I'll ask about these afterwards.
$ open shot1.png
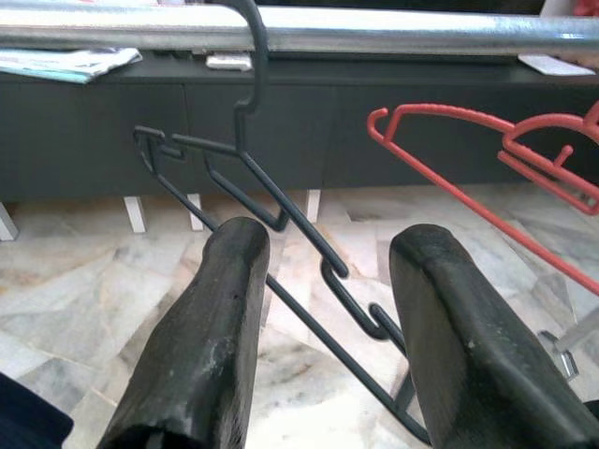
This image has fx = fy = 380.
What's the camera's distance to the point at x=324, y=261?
18.2 centimetres
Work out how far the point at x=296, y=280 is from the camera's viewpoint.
108.7 centimetres
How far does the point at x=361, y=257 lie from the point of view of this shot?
118.1 centimetres
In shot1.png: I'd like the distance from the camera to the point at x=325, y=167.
105.3 centimetres
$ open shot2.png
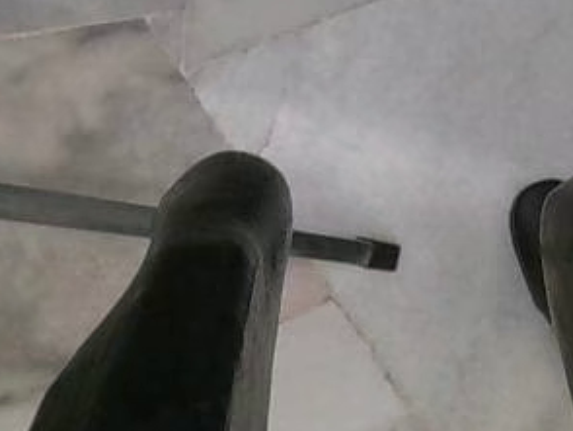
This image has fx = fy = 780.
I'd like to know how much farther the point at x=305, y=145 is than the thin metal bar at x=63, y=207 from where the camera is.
19.0 centimetres
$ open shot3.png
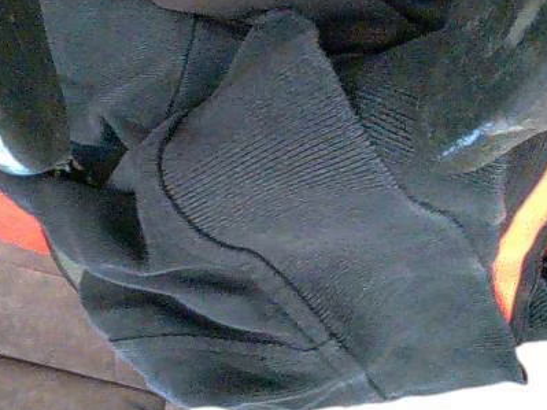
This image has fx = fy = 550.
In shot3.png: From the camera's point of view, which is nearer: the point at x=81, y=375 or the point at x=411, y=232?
the point at x=411, y=232
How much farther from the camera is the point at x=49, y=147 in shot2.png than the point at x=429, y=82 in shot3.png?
55.9 centimetres
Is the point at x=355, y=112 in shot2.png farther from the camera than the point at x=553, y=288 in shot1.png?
no
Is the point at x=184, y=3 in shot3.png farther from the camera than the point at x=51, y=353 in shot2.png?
no
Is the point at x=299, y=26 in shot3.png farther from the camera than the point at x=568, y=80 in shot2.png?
no
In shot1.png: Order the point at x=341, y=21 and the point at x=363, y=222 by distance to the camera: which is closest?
the point at x=341, y=21
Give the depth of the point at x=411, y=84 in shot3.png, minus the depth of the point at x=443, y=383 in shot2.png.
-48.3 centimetres
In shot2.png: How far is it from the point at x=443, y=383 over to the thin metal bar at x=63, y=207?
32.3 centimetres
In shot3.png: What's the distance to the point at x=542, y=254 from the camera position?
17.2 centimetres
